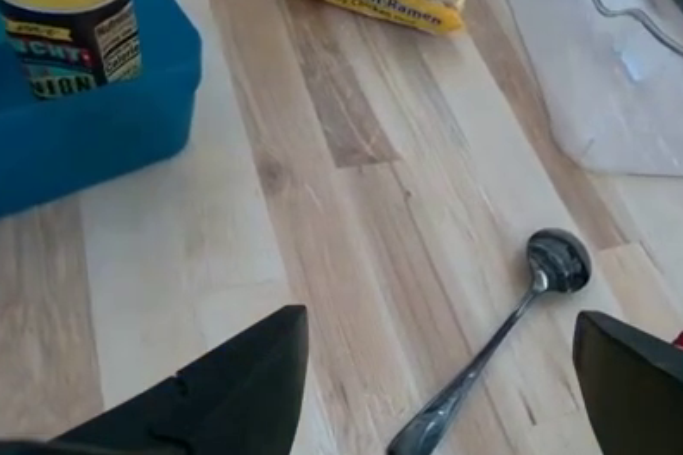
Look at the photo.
### What distance along the pointing axis separates the jaws from the spoon near (487, 347), in meters? Answer in a sentence.
I'd say 0.145 meters.

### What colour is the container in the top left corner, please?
Blue

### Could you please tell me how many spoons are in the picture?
There is one spoon.

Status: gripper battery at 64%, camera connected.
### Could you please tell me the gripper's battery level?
The gripper's battery level is 64%.

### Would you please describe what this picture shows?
Two dark gripper fingers reach over a wooden surface with a metal utensil on it, and a container holding a can, a yellow packet and a clear plastic item are partly in view.

